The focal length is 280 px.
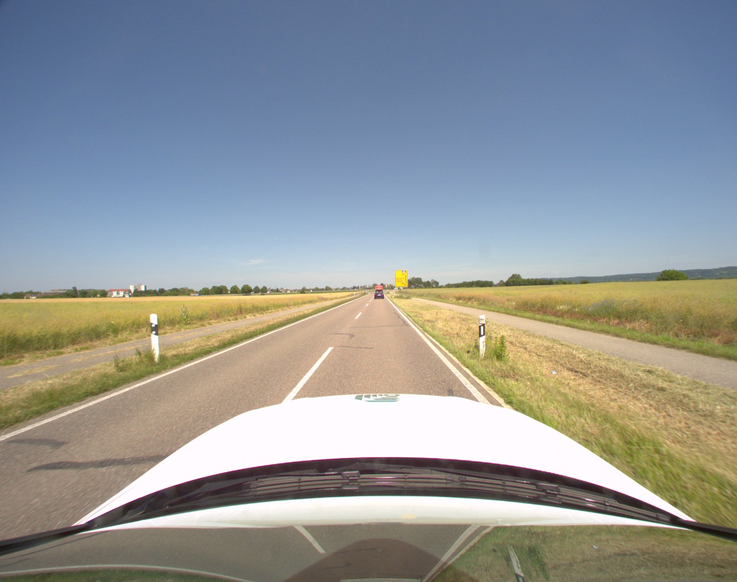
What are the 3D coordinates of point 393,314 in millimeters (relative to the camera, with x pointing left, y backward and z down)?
(-1213, -17241, 1570)

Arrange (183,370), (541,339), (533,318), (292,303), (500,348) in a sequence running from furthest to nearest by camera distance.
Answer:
(292,303) > (533,318) > (541,339) > (500,348) > (183,370)

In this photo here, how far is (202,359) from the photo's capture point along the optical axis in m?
6.61

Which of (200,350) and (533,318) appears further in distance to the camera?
(533,318)

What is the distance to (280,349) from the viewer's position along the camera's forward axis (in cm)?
735

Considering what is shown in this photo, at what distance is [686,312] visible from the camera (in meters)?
9.31

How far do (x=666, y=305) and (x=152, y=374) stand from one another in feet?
53.9

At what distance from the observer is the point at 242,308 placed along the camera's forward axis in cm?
2350

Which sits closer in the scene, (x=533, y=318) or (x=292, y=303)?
(x=533, y=318)

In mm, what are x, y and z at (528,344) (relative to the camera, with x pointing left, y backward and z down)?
(-4322, -7705, 1532)

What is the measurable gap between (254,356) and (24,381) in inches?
193

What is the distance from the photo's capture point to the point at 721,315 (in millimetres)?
8696

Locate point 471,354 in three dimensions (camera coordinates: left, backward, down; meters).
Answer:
(-2.15, -6.09, 1.42)

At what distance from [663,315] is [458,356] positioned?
8967 millimetres

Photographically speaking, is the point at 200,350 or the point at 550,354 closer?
the point at 550,354

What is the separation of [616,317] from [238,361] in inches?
569

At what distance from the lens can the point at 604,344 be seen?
8.14 metres

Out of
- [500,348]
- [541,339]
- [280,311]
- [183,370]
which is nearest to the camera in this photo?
[183,370]

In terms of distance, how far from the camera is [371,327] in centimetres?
1131

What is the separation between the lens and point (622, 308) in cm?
1180

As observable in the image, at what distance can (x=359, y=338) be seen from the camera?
28.6ft

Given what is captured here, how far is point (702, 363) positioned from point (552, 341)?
2875mm

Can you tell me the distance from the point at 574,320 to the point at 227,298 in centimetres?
2785
